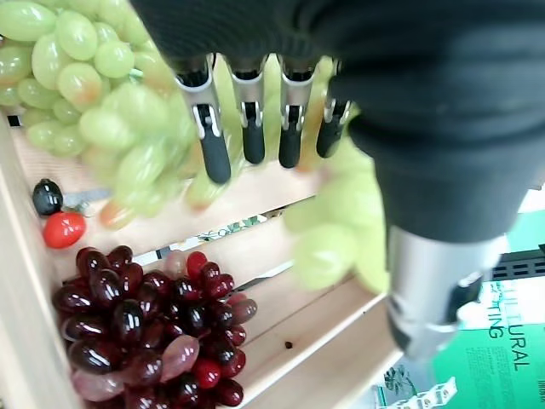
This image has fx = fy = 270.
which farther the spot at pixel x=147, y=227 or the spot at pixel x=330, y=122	the spot at pixel x=147, y=227
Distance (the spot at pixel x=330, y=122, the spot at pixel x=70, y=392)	8.8 in
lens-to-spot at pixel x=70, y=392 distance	6.4 in
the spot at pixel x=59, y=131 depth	7.8 in
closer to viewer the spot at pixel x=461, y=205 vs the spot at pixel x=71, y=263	the spot at pixel x=461, y=205
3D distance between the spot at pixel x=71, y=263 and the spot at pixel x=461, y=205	11.5 in
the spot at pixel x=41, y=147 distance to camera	7.9 in
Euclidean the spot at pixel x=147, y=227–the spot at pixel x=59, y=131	4.4 in
